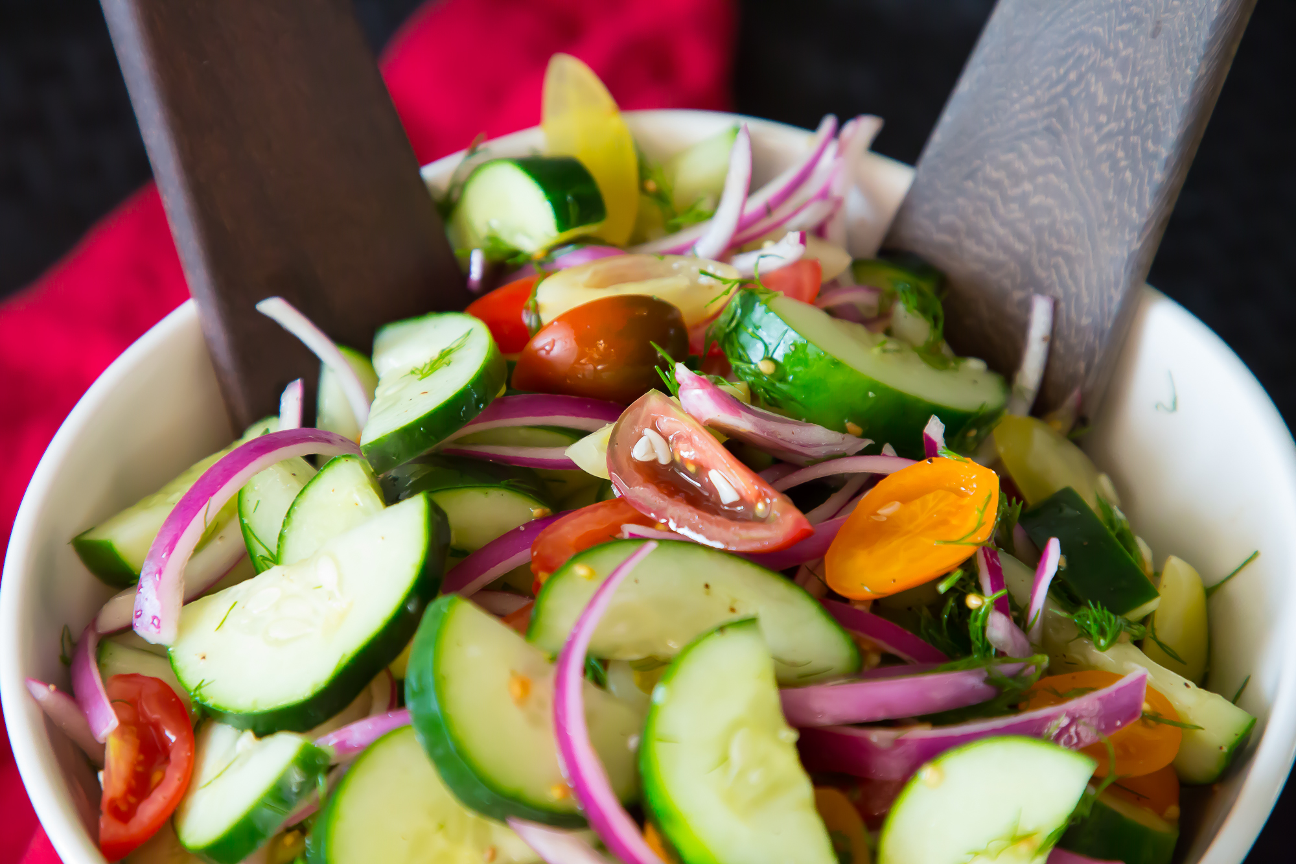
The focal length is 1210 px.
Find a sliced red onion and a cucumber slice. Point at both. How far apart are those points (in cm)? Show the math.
Sliced red onion: pixel (938, 739), depth ~ 15.1 cm
Cucumber slice: pixel (689, 607), depth ~ 15.3 cm
Gap in the image plane ~ 3.5 cm
Depth gap = 15.3 - 15.1 = 0.2 cm
Total distance = sqrt(gap in the image plane**2 + depth gap**2) = sqrt(3.5**2 + 0.2**2) = 3.5 cm
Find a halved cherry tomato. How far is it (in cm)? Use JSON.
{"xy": [696, 481], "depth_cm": 16.9}
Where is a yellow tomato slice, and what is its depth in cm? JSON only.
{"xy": [592, 139], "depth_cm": 22.3}
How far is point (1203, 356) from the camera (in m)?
0.191
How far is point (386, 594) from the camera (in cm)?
15.2
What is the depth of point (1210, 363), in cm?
19.0
